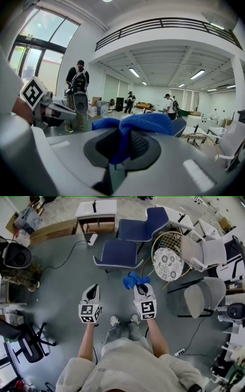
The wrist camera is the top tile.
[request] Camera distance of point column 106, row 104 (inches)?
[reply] 125.4 in.
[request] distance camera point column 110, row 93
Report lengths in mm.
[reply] 4278 mm.
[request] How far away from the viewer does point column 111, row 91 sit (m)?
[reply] 4.365 m.
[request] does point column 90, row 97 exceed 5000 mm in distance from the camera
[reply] No.
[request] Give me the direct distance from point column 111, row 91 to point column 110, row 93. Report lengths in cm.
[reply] 16.7 cm.
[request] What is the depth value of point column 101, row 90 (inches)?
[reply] 135.6 in.
